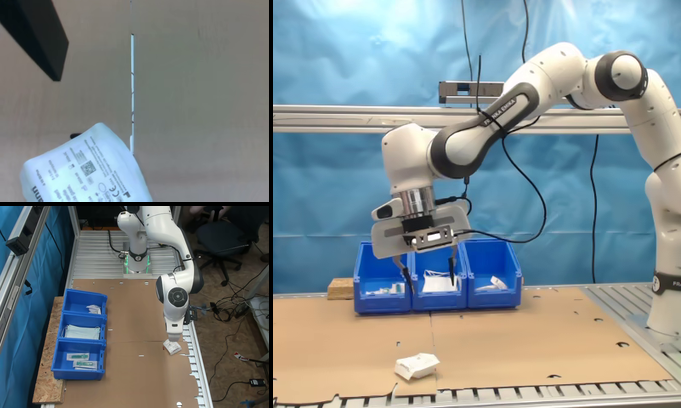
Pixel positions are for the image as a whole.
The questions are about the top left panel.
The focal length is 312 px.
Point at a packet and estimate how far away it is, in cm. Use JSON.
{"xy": [86, 171], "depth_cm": 22.3}
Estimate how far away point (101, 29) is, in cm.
31.3
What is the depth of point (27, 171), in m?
0.219
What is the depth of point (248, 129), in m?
0.297
